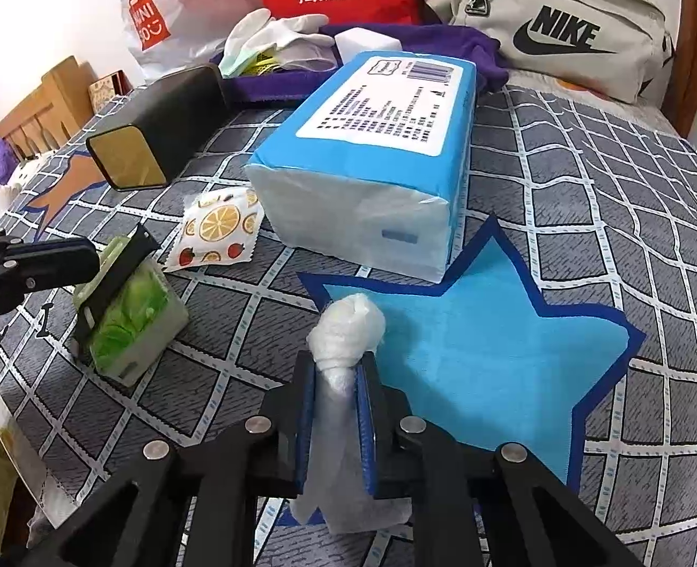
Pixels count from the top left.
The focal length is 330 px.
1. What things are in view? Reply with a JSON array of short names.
["black gripper", "twisted white tissue", "blue and white packet", "small green packet", "small sachet with fruit pictures", "dark box", "white gloves", "purple cloth", "Nike bag", "white plastic bag", "patterned bedsheet"]
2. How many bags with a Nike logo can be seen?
There is one bag with a Nike logo.
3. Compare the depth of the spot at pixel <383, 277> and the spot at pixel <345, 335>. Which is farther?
the spot at pixel <383, 277>
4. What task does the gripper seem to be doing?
Picking up or holding a crumpled tissue
